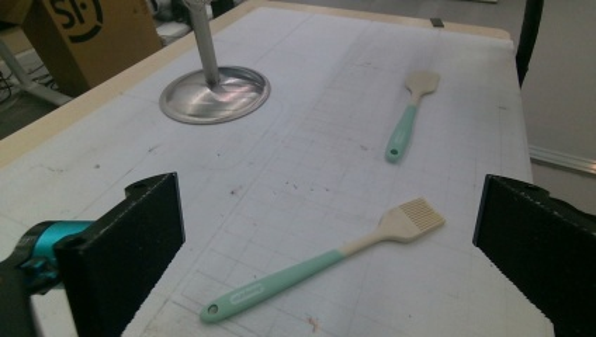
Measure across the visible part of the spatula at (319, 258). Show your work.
Physical size: about 19.9 cm
Edges: (205, 306), (434, 210)
Size in pixels = sqrt((434 - 205)^2 + (306 - 210)^2) = 248 px
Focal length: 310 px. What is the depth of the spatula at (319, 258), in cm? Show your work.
Depth = focal length * physical size / size in pixels = 310 * 19.9 / 248 = 24.9 cm
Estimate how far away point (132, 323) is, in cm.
20.5
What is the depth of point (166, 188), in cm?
8.4
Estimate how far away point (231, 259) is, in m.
0.240
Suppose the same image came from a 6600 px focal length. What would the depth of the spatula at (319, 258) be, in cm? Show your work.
Depth = focal length * physical size / size in pixels = 6600 * 19.9 / 248 = 529.6 cm
